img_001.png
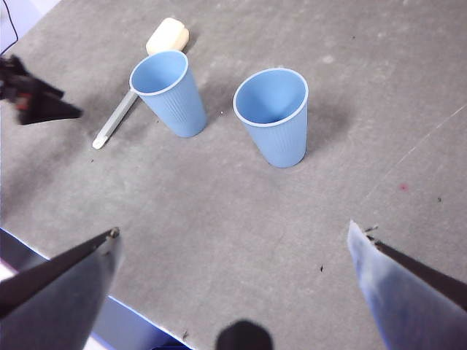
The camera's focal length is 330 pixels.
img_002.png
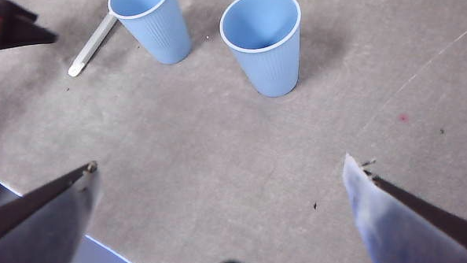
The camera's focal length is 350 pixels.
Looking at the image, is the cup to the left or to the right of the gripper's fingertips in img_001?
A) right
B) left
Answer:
B
